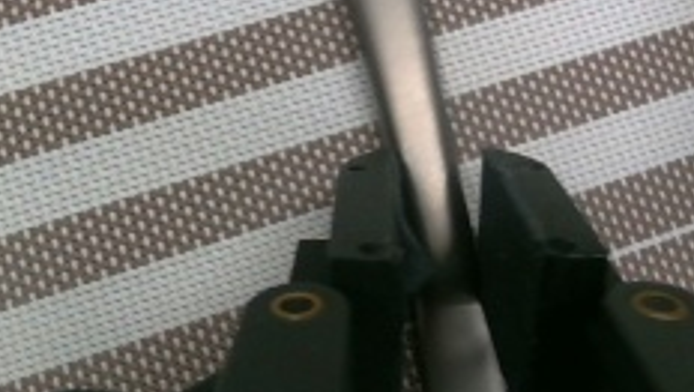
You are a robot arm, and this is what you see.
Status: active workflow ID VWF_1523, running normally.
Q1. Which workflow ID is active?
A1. VWF_1523

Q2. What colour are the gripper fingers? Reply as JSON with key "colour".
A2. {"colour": "black"}

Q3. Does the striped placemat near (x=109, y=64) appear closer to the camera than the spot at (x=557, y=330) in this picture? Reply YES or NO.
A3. NO

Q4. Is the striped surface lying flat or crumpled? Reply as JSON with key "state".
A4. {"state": "flat"}

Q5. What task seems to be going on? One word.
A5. Grasping

